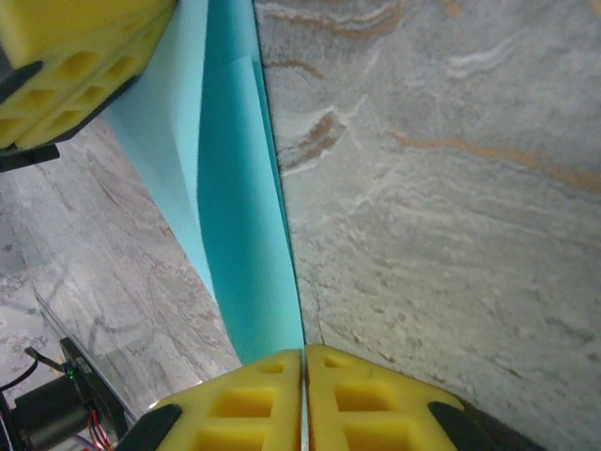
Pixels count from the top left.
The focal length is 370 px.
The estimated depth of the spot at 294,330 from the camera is 9.4 centimeters.
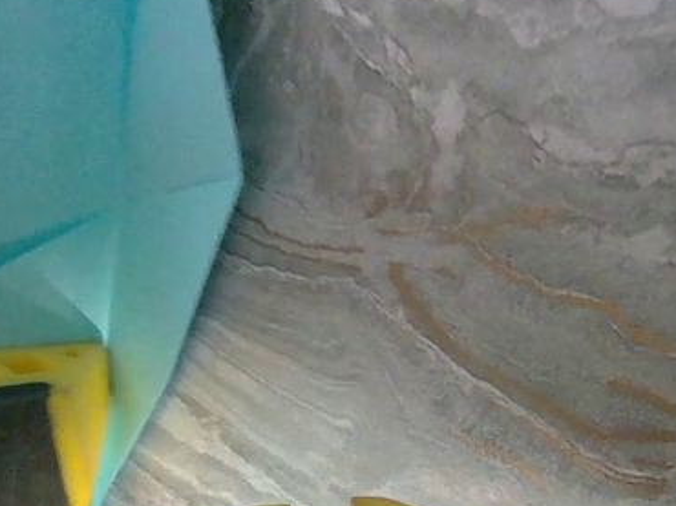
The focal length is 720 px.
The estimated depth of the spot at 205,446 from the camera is 15.9 centimeters.
